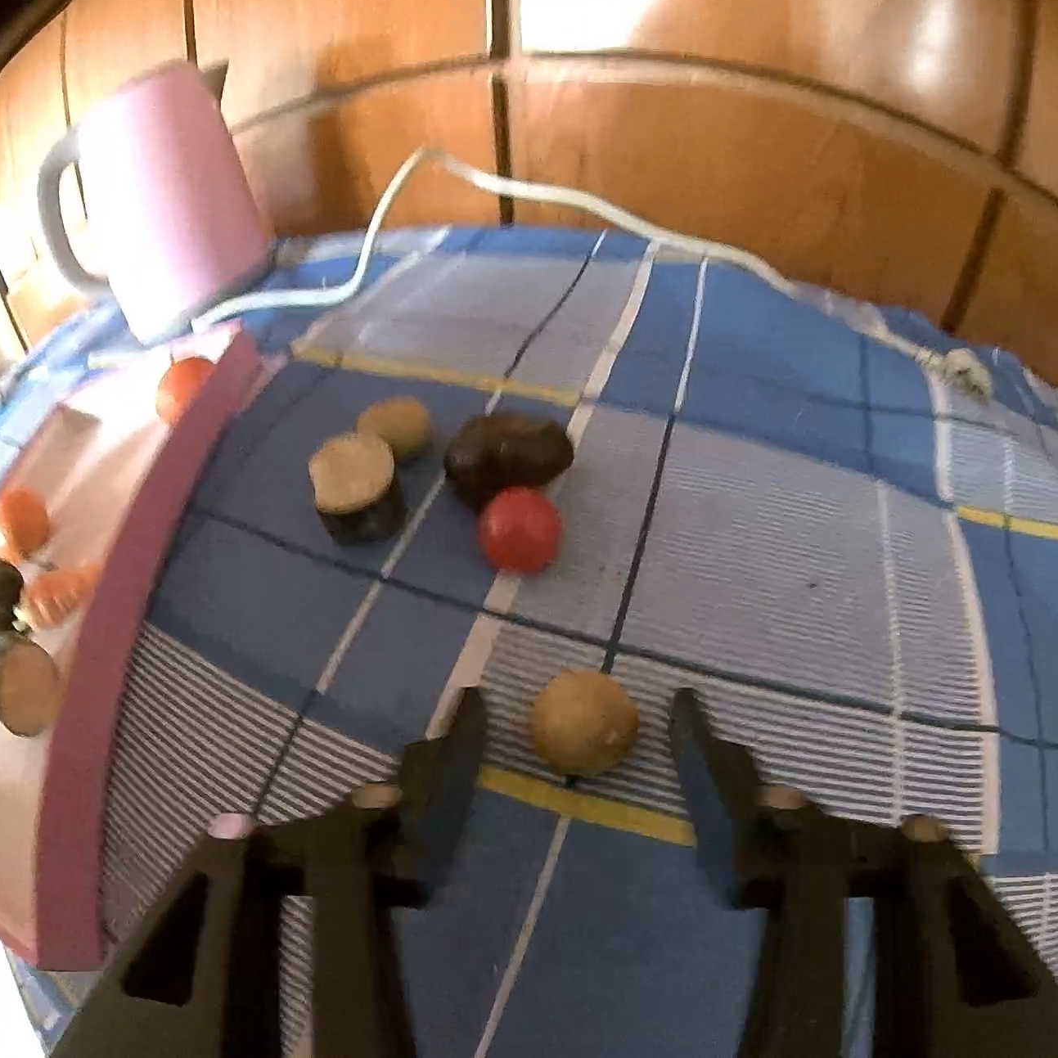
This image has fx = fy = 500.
Let's figure out how wide the red ball is.
a) 1.4 cm b) 2.5 cm c) 0.4 cm d) 0.8 cm
b)
will need to grip the tan round fruit @ (x=586, y=722), how wide is it
a) 1.2 cm b) 0.3 cm c) 0.6 cm d) 2.6 cm
d)
What is the distance between the camera and the tan round fruit @ (x=586, y=722)?
a) 10.9 cm b) 22.4 cm c) 15.7 cm
a)
how far apart the dark brown fruit @ (x=509, y=456) and the tan-topped dark cylinder @ (x=357, y=485)
a) 7.7 cm b) 12.0 cm c) 5.0 cm d) 3.2 cm
c)
